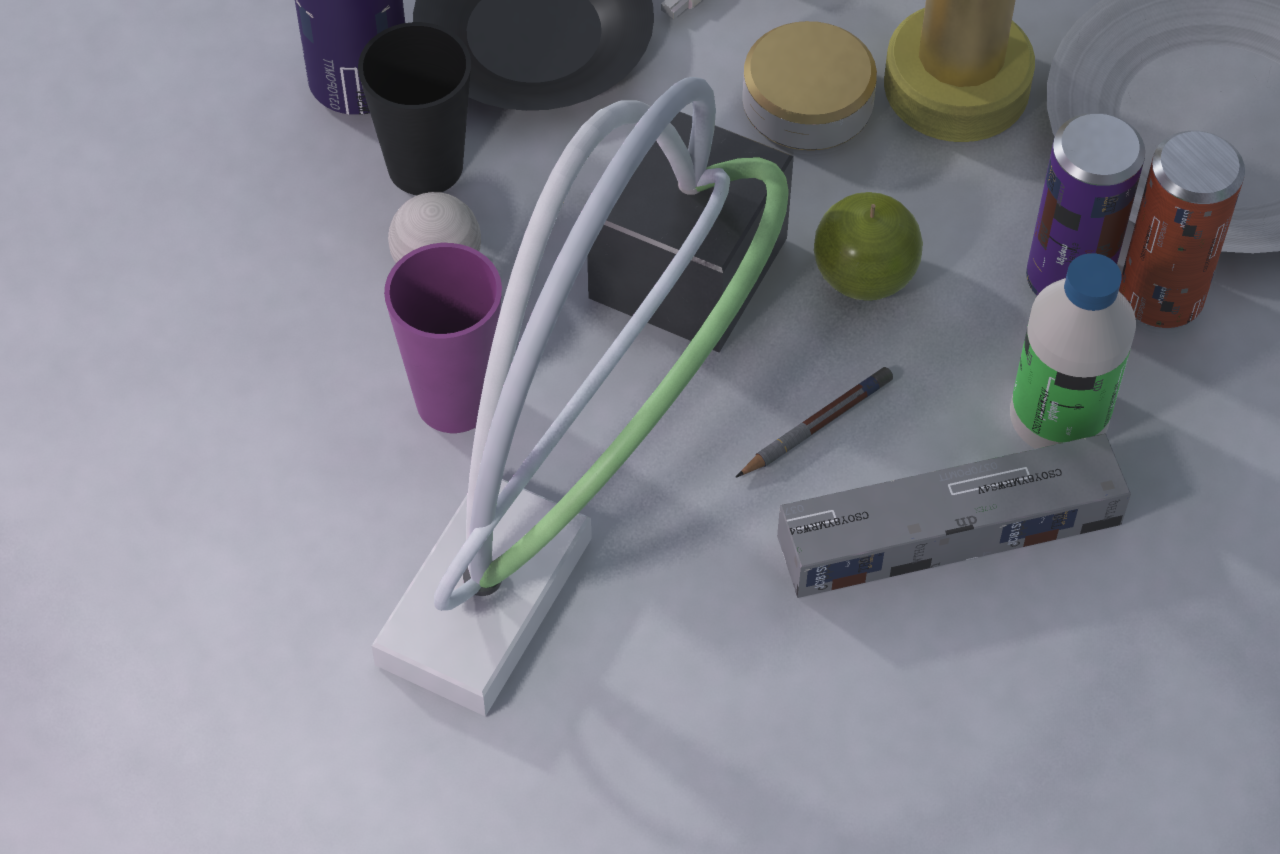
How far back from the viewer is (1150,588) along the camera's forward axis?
1515mm

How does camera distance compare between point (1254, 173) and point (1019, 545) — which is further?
point (1254, 173)

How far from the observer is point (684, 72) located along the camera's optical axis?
1.722 m

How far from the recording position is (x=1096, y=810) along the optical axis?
4.726 feet

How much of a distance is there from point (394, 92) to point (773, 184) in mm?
302

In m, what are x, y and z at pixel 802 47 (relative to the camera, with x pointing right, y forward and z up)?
(0.104, 1.687, 0.243)

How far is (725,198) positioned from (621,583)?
0.229 metres

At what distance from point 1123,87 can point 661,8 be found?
12.08 inches

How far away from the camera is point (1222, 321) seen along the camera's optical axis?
161.6 cm

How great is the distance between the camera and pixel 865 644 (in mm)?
1495

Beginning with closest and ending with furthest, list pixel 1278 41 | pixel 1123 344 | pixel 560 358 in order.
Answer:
pixel 1123 344 < pixel 560 358 < pixel 1278 41

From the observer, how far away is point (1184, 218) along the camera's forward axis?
151.6 cm

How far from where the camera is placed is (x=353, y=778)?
1.450m

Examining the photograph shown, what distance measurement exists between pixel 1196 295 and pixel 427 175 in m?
0.478

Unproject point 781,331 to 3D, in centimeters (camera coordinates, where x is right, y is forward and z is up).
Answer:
(8.7, 161.1, 5.8)

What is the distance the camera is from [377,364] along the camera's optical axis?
1598 mm

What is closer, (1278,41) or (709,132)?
(709,132)
